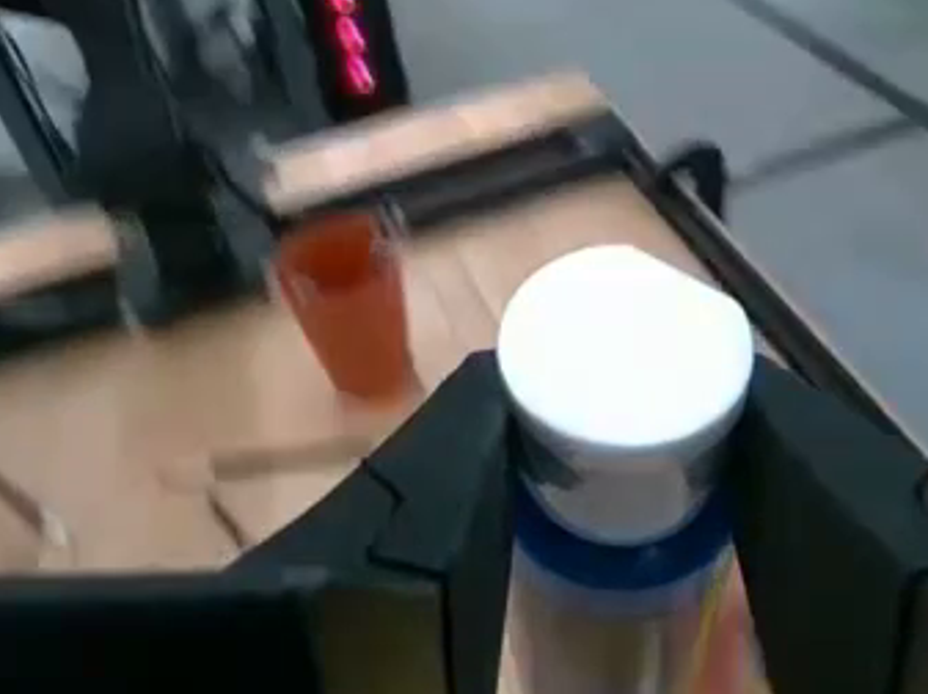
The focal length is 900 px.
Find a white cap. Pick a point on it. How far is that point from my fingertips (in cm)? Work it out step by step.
Where the fingertips would meet: at (628, 393), depth ≈ 10.9 cm
White cap: at (620, 340), depth ≈ 9.4 cm
Ahead = object depth − fingertip depth = 9.4 − 10.9 = -1.5 cm
Right of the fingertips ≈ -0.2 cm
Down from the fingertips ≈ -0.8 cm
Total distance = √(ahead² + right² + down²) = √((-1.5)² + (-0.2)² + (-0.8)²) = 1.7 cm
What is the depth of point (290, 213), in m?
0.76
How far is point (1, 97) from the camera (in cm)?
174.6
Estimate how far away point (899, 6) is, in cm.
277.8
